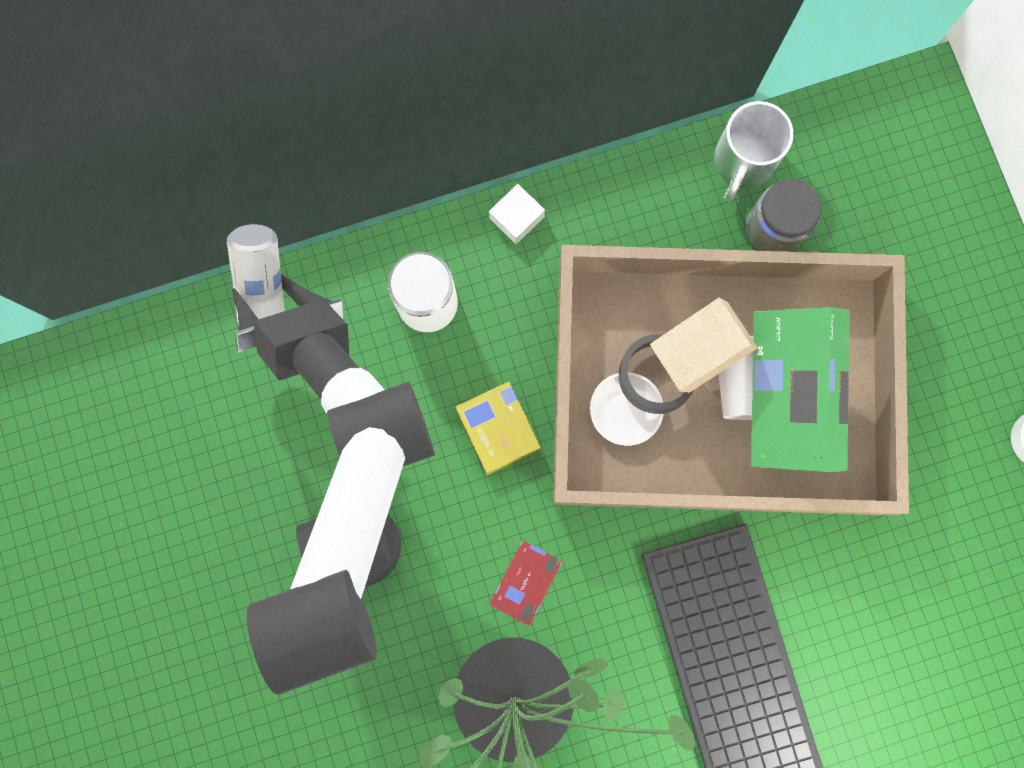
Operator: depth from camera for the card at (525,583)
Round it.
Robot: Around 1.3 metres.
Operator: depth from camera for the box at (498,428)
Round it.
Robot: Around 1.3 metres.
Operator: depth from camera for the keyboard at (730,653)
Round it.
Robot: Around 1.3 metres.
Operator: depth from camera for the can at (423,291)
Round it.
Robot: Around 1.3 metres.
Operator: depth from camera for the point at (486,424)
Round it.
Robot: Around 1.3 metres.
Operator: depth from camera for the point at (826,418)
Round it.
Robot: Around 1.2 metres.
